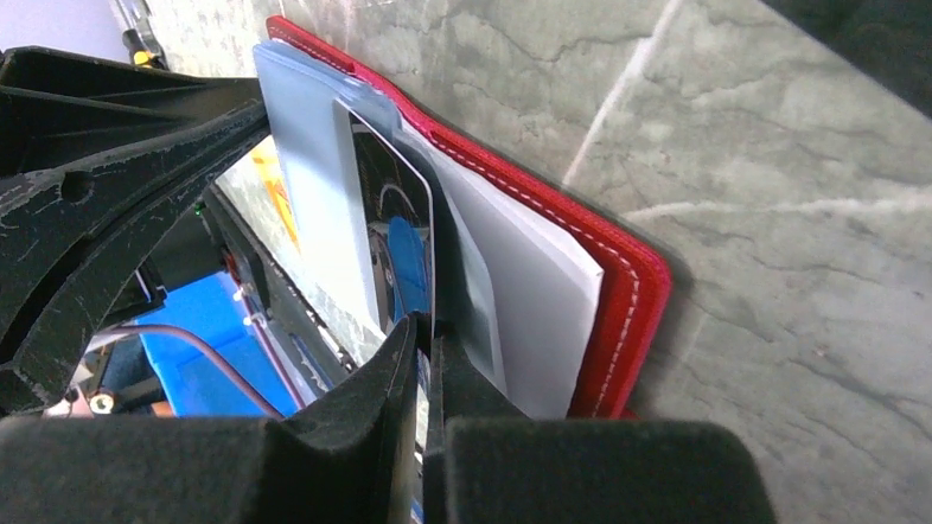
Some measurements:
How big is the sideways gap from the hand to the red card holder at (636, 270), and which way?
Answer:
0.036m to the right
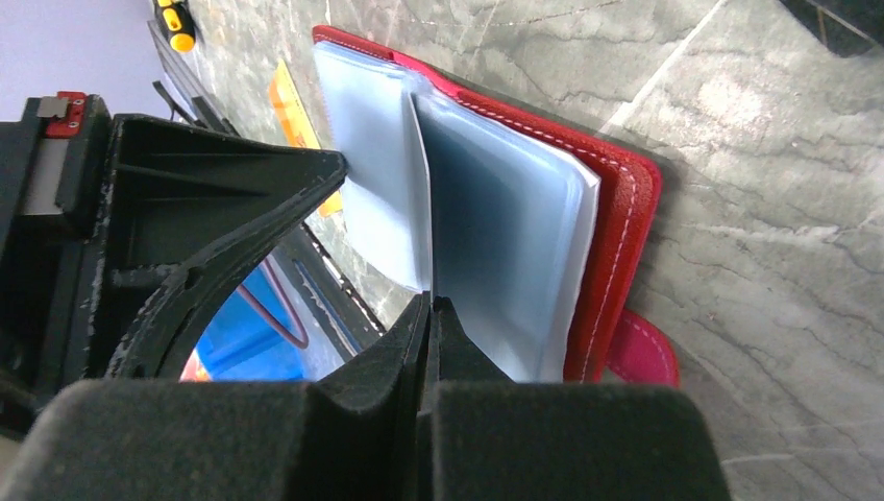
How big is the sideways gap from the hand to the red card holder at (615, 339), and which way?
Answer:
0.049m to the right
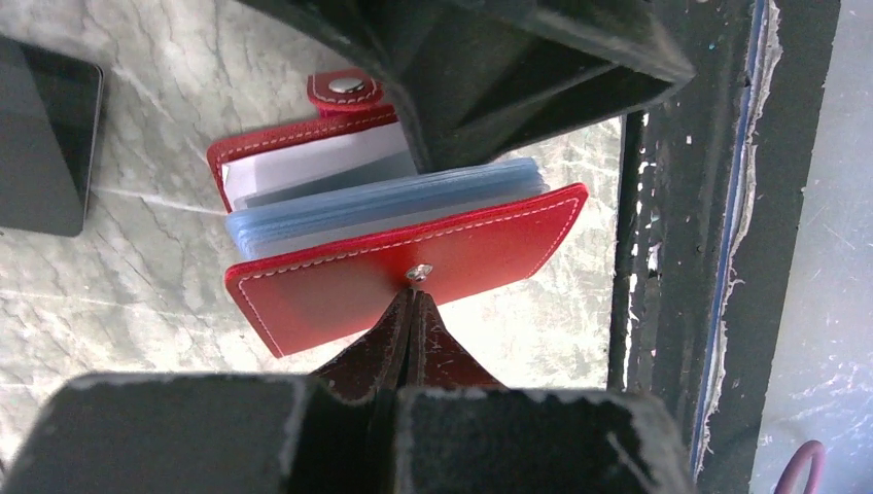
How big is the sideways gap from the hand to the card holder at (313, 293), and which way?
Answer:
0.027m to the left
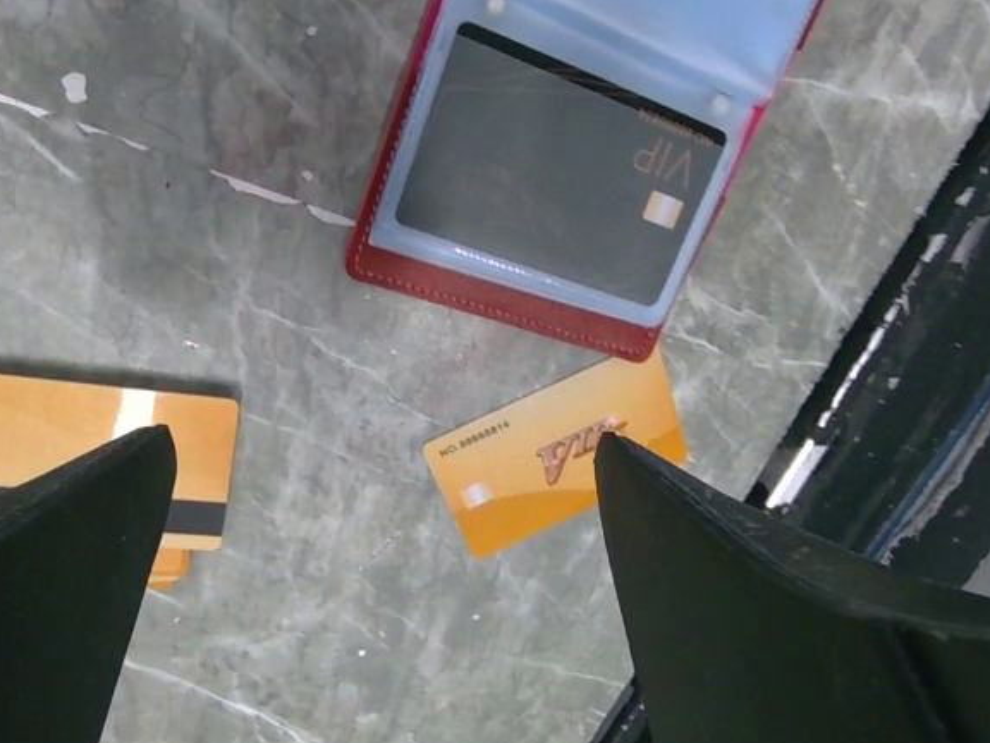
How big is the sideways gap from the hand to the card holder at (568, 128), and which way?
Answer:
0.047m to the right
